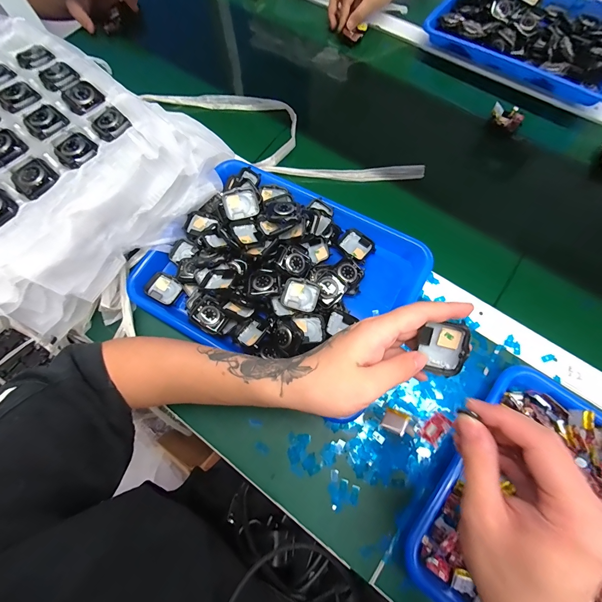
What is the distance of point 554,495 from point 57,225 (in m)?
0.45

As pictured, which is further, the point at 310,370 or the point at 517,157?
the point at 517,157

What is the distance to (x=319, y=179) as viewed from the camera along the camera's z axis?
1.563 feet

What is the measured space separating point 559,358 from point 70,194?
0.59 meters

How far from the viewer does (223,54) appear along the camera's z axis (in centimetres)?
79.9

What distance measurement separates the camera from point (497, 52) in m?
0.49

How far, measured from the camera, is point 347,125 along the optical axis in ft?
7.40

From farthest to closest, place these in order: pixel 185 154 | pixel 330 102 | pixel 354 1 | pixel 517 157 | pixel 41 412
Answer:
pixel 330 102
pixel 517 157
pixel 354 1
pixel 185 154
pixel 41 412

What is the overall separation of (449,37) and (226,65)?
58.5cm

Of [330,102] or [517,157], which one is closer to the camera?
[517,157]

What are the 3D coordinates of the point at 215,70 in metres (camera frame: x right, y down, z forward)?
(-0.230, -0.622, 0.811)

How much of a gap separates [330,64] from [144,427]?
3.483 ft

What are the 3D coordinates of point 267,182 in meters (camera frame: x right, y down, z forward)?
(-0.047, -0.167, 0.425)

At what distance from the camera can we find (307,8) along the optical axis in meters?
0.64

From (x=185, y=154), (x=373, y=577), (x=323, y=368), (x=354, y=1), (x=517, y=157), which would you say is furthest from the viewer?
(x=517, y=157)

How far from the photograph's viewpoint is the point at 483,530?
17.6cm

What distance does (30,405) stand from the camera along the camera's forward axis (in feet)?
0.80

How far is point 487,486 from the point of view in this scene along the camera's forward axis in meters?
0.18

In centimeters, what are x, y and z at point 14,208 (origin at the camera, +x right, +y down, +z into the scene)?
(-28.4, -9.2, 29.7)

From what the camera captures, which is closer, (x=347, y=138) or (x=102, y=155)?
(x=102, y=155)

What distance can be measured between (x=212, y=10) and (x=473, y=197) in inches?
37.68

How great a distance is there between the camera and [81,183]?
0.31 meters

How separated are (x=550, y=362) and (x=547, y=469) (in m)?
0.27
